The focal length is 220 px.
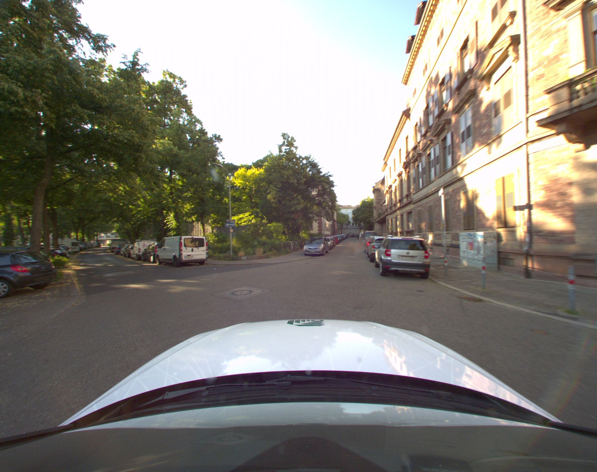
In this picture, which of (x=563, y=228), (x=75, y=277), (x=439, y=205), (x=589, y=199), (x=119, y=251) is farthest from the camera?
(x=119, y=251)

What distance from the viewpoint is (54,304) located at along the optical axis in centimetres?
627

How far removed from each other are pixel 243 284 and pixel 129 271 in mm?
9457

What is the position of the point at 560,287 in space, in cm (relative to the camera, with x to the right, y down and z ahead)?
(728, 148, 632)

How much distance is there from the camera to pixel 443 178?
14.7m

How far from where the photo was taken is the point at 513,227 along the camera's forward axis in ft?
27.9

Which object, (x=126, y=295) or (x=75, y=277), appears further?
(x=75, y=277)

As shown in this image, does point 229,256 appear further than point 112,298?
Yes

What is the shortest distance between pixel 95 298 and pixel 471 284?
1187cm

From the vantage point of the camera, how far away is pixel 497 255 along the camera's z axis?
30.4ft

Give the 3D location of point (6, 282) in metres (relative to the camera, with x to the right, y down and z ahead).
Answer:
(-9.27, 1.47, 7.00)

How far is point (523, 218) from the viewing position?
313 inches

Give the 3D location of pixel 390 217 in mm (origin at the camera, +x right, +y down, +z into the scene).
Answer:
(13376, -2652, 34192)

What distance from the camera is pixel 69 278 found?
454 inches

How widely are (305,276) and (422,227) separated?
47.1 feet

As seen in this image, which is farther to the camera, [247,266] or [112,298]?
[247,266]

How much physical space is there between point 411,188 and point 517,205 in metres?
14.8

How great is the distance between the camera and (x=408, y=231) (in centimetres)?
2588

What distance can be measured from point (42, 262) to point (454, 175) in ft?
63.7

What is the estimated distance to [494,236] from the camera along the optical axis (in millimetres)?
9282

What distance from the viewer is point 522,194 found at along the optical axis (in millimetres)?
7913

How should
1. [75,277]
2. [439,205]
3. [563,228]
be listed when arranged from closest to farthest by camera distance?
1. [563,228]
2. [75,277]
3. [439,205]

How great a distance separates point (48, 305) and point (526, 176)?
50.3 feet
